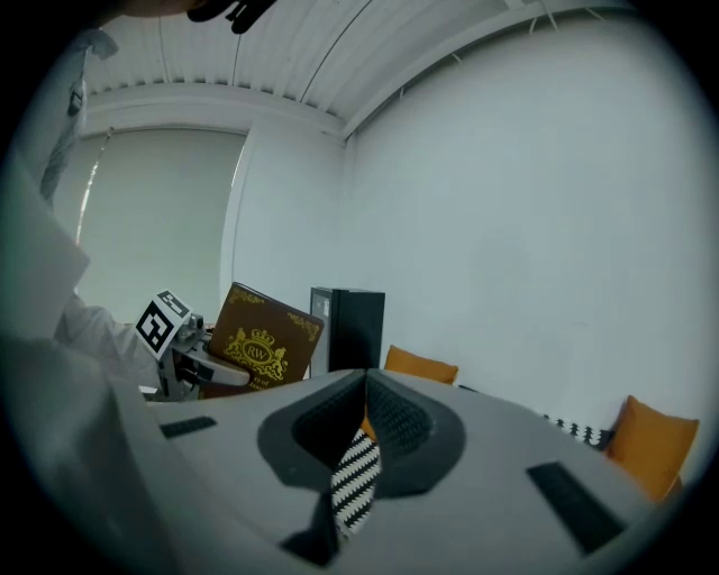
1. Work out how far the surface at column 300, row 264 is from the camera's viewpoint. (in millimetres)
about 1394 mm
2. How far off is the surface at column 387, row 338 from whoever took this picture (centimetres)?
about 109.7 cm
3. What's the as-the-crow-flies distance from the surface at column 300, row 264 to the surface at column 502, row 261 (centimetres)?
about 138.3 cm
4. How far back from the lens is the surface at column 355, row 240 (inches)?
about 55.3 in
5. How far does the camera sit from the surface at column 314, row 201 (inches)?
about 56.1 in
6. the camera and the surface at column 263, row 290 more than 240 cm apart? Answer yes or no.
no
